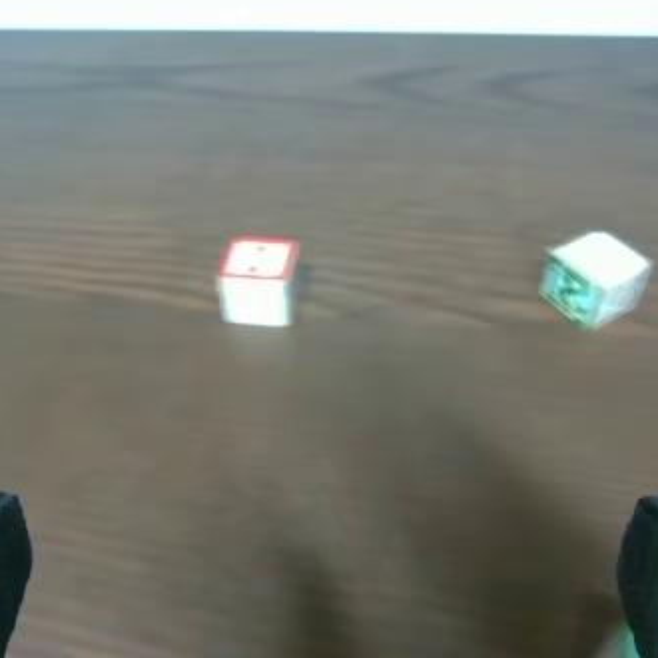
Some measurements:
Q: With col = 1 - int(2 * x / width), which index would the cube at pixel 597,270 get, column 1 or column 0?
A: column 0
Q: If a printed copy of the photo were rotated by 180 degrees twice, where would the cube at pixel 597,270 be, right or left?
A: right
